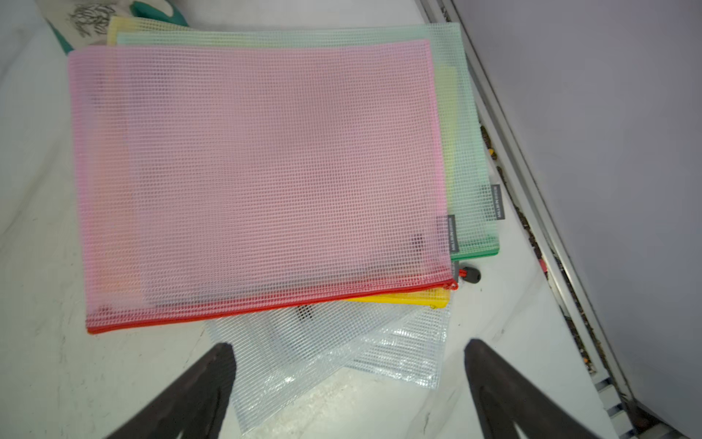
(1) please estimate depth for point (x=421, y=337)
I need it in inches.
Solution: 10.5in.
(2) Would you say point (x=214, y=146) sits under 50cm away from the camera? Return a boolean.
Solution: True
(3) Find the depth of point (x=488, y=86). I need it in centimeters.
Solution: 28.9cm.
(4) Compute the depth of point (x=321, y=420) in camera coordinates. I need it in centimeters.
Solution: 25.8cm.
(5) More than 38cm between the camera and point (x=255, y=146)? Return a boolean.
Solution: False
